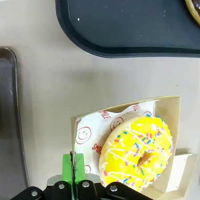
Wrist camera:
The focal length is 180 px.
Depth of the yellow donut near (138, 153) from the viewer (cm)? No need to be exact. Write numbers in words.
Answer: seventeen centimetres
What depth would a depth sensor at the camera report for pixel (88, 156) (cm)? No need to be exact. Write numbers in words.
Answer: seventeen centimetres
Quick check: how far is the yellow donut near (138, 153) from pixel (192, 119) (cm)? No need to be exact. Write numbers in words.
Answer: thirty centimetres
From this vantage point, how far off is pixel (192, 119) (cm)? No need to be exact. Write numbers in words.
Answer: forty centimetres
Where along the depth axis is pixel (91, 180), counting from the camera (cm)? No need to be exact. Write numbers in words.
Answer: eleven centimetres
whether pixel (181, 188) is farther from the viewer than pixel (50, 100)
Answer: yep
